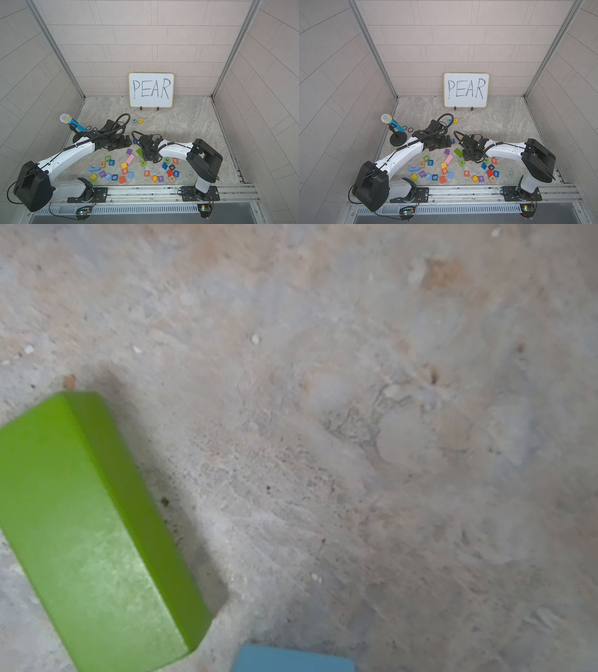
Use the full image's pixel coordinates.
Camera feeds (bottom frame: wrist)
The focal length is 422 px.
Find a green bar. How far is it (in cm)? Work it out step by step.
Pixel: (86, 538)
Edges: (27, 576), (155, 506)
Size in pixels = sqrt((155 - 27)^2 + (576 - 506)^2) = 146 px
Physical size ≈ 3.3 cm
Depth = focal length * physical size / size in pixels = 422 * 3.3 / 146 = 9.5 cm
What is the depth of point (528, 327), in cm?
8.9
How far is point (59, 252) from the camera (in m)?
0.100
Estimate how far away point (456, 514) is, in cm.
9.8
